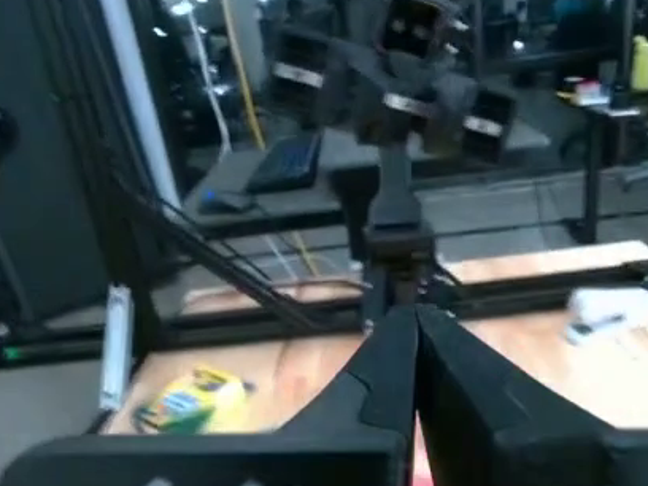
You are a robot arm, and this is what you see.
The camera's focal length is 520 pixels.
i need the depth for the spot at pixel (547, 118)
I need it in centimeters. The depth is 344.0 centimeters.
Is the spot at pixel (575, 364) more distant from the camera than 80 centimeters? no
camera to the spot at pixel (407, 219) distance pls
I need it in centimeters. Roughly 64.5 centimeters.
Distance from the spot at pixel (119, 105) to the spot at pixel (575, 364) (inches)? Somewhere around 131.1 inches.
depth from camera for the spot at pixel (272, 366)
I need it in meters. Somewhere near 0.660 meters.
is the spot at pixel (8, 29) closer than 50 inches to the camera no
